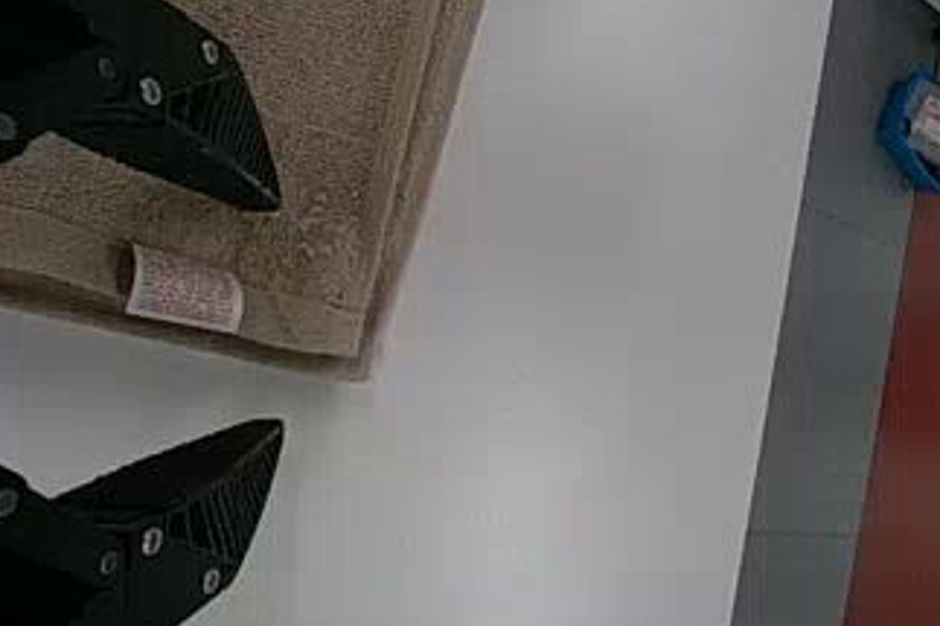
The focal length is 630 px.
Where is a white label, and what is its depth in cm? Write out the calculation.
Pixel: (187, 289)
Edge pixels: (180, 325), (192, 262)
Size in the image = √((192 − 180)² + (325 − 262)²) = 64 px
Real size ≈ 1.7 cm
Depth = focal length × real size / size in the image = 630 × 1.7 / 64 = 16.7 cm
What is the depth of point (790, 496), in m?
1.606
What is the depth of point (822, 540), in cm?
167.9
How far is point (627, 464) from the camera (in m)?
0.283
